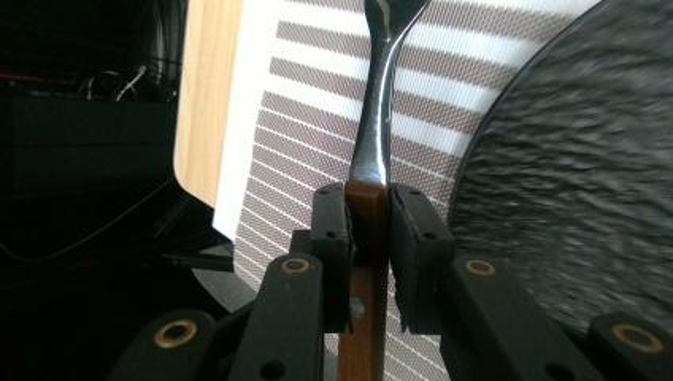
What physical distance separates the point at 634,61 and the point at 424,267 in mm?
111

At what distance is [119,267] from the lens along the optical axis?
3.088 ft

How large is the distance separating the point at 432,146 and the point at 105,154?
42.02 inches

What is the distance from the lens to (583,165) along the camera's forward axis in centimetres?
13.2

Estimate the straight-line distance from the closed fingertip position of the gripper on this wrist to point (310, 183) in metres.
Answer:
0.120

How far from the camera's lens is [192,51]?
311 millimetres

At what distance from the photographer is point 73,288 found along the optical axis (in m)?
0.848

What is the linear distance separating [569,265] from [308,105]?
0.164 meters

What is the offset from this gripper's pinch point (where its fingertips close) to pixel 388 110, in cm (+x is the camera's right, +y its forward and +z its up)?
(0.8, 0.6, 3.5)

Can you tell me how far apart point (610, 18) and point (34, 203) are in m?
1.153

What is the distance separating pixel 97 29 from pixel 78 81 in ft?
0.723

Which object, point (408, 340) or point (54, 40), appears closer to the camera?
point (408, 340)

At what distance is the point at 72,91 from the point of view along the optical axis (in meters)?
1.253

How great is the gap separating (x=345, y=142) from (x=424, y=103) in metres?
0.053

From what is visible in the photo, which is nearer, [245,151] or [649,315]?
[649,315]

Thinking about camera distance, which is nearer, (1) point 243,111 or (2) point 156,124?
(1) point 243,111

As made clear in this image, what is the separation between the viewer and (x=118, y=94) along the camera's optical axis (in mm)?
1171

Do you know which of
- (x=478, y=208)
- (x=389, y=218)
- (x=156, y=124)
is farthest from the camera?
(x=156, y=124)

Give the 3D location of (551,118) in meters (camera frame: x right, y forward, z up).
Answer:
(0.083, 0.132, 0.028)

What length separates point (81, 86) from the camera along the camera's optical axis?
124.0 centimetres

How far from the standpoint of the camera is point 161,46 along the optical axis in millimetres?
1355

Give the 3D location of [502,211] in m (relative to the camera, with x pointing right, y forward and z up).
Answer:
(0.071, 0.147, -0.009)

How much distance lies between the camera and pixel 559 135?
0.133 meters

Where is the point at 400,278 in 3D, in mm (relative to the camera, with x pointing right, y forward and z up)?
(16, 88, -22)

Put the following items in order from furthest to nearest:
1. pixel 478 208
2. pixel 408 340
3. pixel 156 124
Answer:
1. pixel 156 124
2. pixel 408 340
3. pixel 478 208

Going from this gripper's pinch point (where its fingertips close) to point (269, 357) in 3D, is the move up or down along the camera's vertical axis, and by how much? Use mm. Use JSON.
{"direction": "down", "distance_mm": 16}

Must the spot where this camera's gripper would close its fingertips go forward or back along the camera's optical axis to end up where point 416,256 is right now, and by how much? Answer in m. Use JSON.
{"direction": "back", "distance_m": 0.037}
